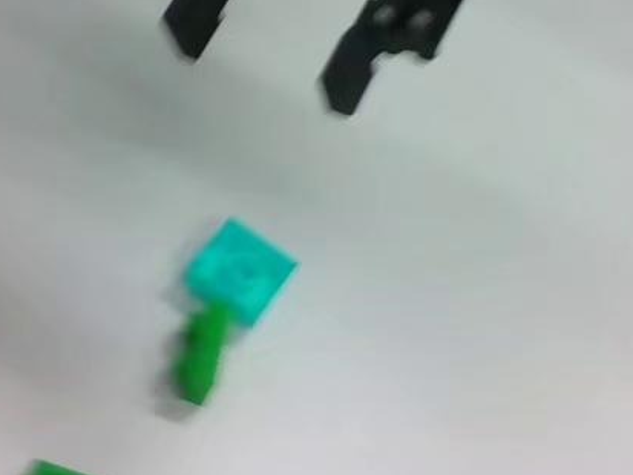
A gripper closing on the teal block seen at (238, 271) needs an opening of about 3.0 cm.
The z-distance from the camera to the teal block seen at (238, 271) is 33.7 cm.
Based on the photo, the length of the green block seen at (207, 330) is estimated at 3.2 cm.
